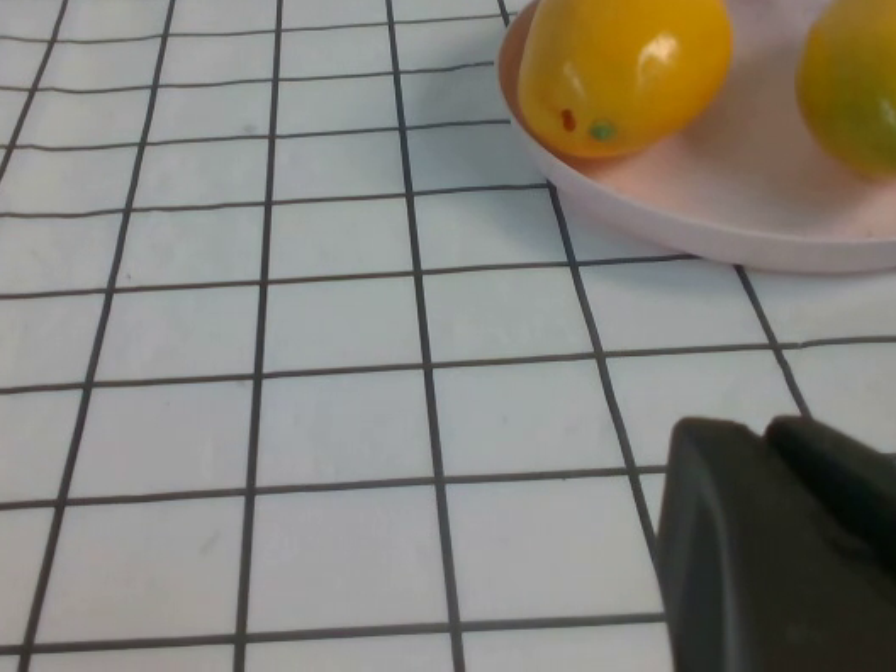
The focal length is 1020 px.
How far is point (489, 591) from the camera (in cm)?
24.0
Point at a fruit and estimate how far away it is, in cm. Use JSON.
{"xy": [628, 43], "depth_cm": 30.5}
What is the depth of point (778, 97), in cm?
37.0
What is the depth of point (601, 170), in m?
0.34
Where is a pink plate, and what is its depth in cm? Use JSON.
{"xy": [742, 189], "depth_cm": 33.5}
